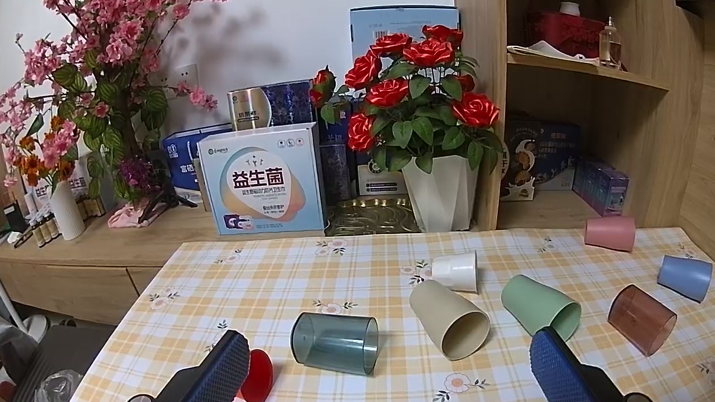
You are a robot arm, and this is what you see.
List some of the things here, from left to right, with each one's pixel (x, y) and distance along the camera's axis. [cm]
- teal transparent cup: [343, 343], 37.1 cm
- red rose plant: [417, 101], 56.1 cm
- white flower pot: [442, 200], 68.5 cm
- beige cup: [458, 327], 44.7 cm
- white cup: [458, 272], 50.4 cm
- green cup: [536, 306], 41.2 cm
- pink cup: [614, 232], 59.3 cm
- red cup: [642, 319], 36.9 cm

